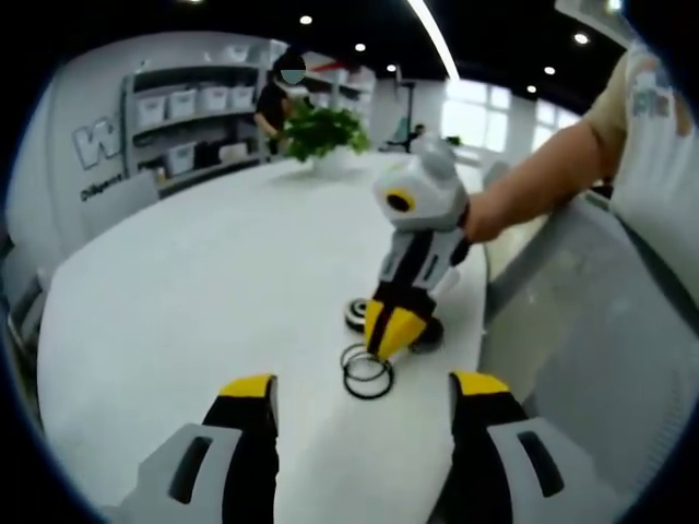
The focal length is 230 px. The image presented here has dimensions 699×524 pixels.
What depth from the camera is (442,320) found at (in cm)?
26.4

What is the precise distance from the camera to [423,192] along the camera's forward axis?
182 mm

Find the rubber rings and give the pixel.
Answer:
[365, 371]

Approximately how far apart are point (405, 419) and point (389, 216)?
19.2 centimetres

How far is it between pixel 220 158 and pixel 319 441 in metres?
2.527

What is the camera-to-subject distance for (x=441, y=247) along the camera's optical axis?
0.198m

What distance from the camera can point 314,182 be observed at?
30.91 inches

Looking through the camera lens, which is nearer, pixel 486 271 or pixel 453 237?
pixel 453 237

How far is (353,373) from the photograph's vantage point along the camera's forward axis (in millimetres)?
205

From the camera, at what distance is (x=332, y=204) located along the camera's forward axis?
1.913 feet

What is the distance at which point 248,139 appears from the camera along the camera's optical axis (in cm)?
229.6

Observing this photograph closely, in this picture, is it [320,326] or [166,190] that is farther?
[166,190]

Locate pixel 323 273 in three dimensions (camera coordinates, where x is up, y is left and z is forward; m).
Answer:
(-0.009, 0.049, 0.334)

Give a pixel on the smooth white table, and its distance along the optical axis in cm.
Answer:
[198, 273], 32.0 cm

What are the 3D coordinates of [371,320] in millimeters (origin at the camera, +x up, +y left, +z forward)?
(-50, -14, 214)

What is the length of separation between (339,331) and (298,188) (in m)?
0.601

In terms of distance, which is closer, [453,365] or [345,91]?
[453,365]

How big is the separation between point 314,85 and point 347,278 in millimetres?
3458

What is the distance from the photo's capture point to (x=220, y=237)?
0.427 m
